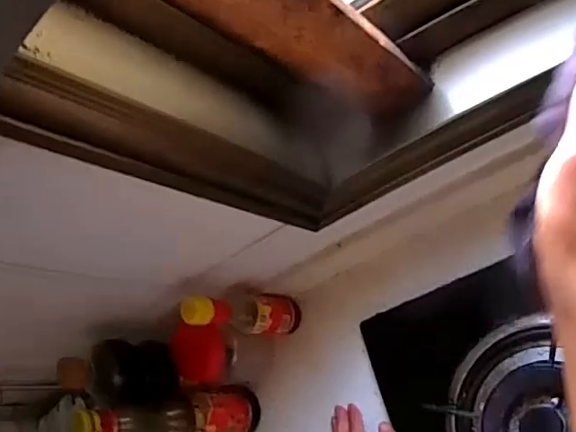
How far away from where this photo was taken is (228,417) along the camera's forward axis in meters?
0.639

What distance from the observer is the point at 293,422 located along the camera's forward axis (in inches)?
25.88

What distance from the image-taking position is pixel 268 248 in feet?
2.028

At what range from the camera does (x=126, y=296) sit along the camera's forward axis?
67.2 centimetres

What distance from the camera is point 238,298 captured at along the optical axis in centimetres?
63.6

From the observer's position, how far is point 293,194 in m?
0.475
